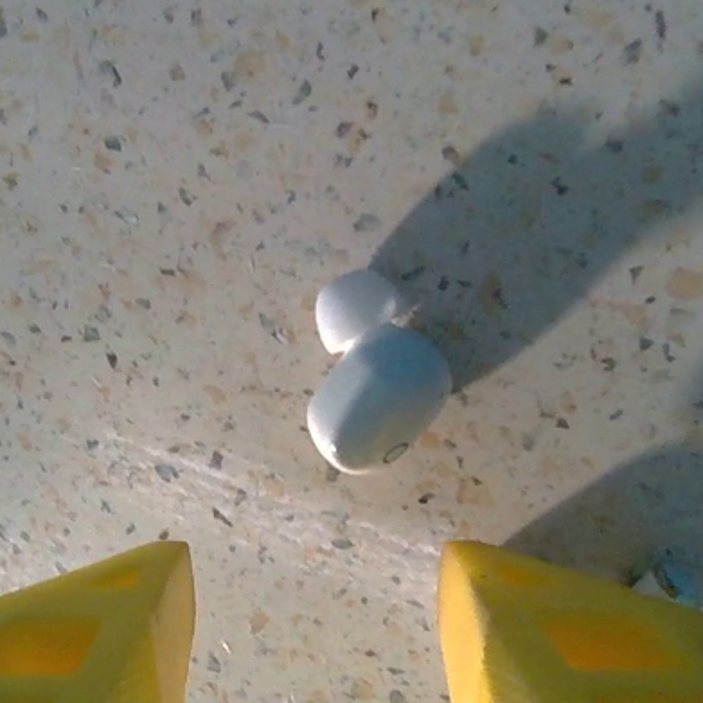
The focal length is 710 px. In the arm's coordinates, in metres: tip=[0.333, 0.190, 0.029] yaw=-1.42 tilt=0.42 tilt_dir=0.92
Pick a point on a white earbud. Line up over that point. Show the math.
White earbud: at (387, 389)
Going straight down, the gripper lands at: (349, 519)
Error right in the image: about 0.007 m
Error up in the image: about 0.024 m
Image right, in the arm's axes = (cos(yaw), sin(yaw)) = (cos(-1.42), sin(-1.42)) = (0.150, -0.989)
Image up, in the arm's axes = (-sin(yaw), cos(yaw)) = (0.989, 0.150)
Move = error right * image right + error up * image up = 0.007 * (0.150, -0.989) + 0.024 * (0.989, 0.150) = (0.025, -0.003) m
Goal = tip + move = (0.333, 0.190) + (0.025, -0.003) = (0.358, 0.187) m
Length of the move = sqrt(0.025^2 + (-0.003)^2) = 0.025 m
Lined up before moving (within 0.02 m)? 0.025 >= 0.02, so no
